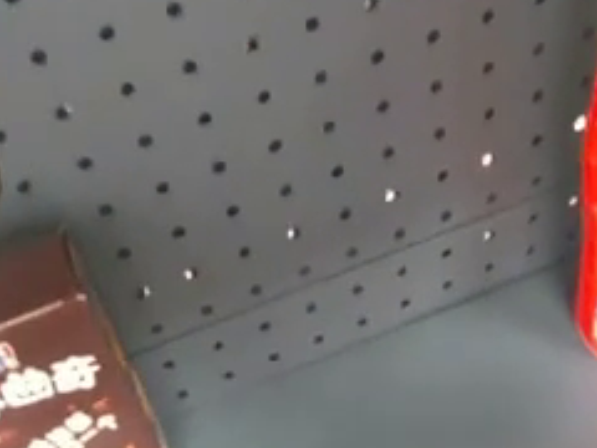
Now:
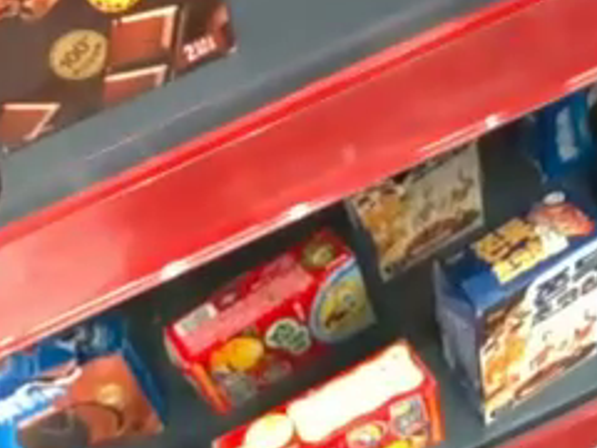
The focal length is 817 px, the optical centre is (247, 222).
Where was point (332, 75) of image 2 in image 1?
out of view
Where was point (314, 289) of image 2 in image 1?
out of view
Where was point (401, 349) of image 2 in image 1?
out of view
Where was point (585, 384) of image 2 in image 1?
out of view
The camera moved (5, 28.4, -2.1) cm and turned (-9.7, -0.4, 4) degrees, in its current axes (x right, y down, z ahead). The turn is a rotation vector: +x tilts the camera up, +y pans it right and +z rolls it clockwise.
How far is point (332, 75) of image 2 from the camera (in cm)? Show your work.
Match in image 1: out of view, so can't triangulate
Depth by eye ≈ 27.3 cm
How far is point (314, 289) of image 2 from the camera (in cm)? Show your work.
Match in image 1: out of view, so can't triangulate
Depth by eye ≈ 60.9 cm
